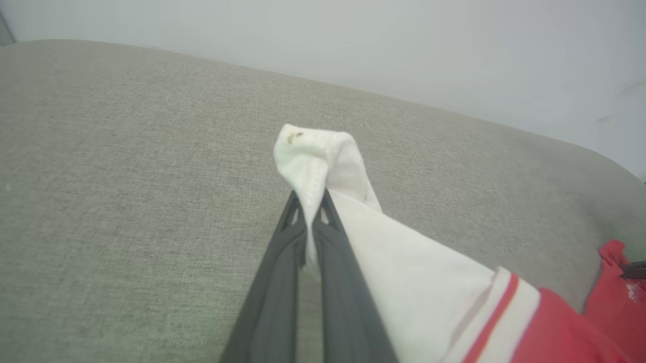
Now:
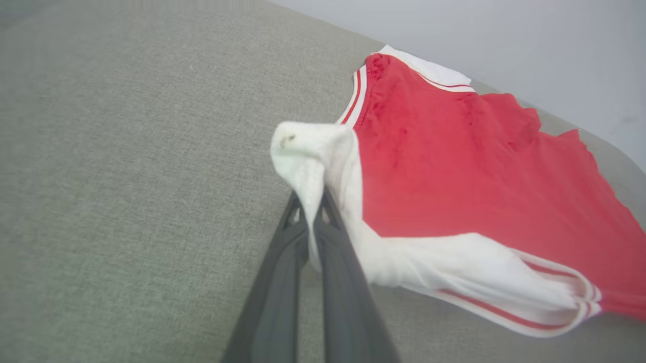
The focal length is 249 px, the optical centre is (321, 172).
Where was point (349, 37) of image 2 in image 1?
[281, 86]
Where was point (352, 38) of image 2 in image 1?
[284, 86]
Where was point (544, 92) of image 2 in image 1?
[511, 107]
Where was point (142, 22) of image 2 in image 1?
out of view
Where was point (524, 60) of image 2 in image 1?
[485, 78]
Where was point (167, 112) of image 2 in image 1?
out of view
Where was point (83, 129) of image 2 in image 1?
out of view
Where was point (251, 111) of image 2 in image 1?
[91, 252]
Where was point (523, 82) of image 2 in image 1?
[489, 101]
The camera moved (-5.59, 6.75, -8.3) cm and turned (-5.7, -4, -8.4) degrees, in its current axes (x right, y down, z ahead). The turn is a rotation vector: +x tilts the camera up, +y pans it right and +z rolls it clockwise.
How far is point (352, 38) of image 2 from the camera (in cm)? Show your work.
Same point in image 1: (284, 86)
Lens distortion: small
Without the rotation = (284, 86) rotated by (5.7, 4, 8.4) degrees = (316, 54)
Disparity in x = 316 - 352 = -36 px
Pixels from centre = 316 - 321 = -5 px
Depth = (focal length × move right - pixels from centre × move ahead) / disparity = (249 × (-5.59) - (-5) × (-8.3)) / (-36) = (-1391.91 - 41.5) / (-36) = -1433.41 / (-36) = 39.8 cm
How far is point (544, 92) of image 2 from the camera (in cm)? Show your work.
Same point in image 1: (511, 107)
Lens distortion: too large to triangulate
Depth ≈ 62.9 cm
